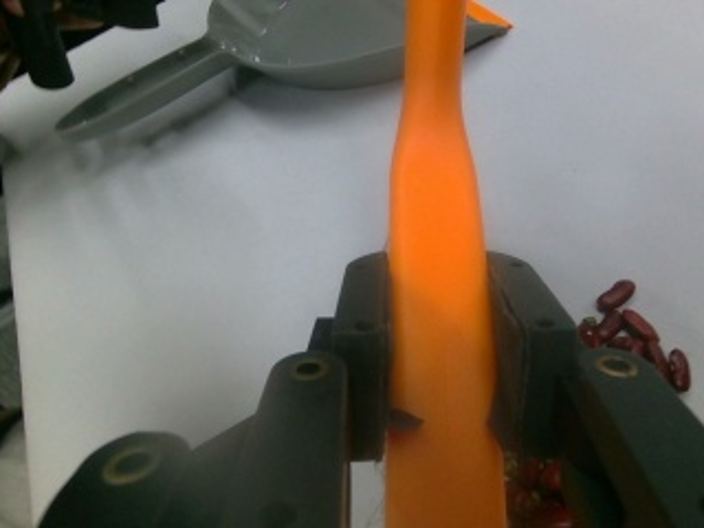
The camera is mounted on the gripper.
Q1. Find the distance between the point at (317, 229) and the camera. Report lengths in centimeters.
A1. ~23.6 centimeters

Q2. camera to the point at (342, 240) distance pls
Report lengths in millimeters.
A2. ~228 millimeters

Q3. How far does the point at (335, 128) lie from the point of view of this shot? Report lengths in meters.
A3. ~0.272 meters

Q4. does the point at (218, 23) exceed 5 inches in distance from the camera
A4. yes

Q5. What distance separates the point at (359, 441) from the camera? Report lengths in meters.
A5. ~0.078 meters

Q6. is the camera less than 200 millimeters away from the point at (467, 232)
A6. yes

